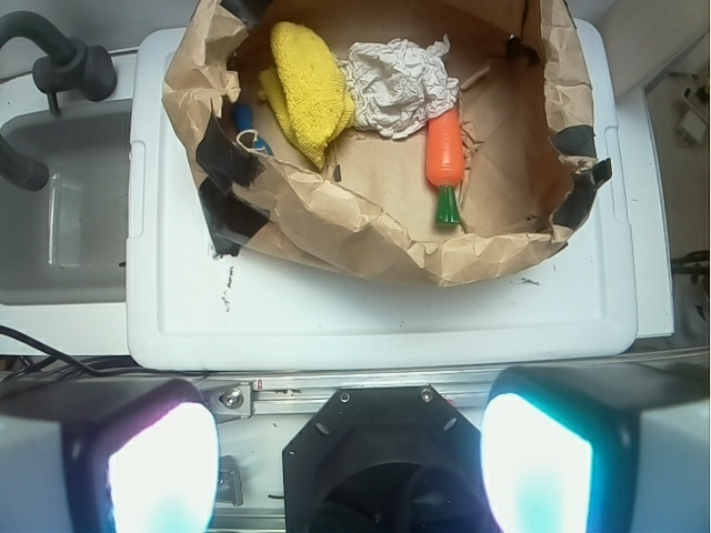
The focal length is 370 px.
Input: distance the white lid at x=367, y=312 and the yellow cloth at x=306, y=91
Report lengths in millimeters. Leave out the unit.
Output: 164
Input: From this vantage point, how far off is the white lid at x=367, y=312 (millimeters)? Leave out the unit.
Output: 277
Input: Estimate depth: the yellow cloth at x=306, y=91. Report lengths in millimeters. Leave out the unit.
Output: 251
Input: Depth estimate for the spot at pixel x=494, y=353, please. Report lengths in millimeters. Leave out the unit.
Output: 274
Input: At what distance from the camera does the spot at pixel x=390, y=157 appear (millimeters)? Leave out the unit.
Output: 294
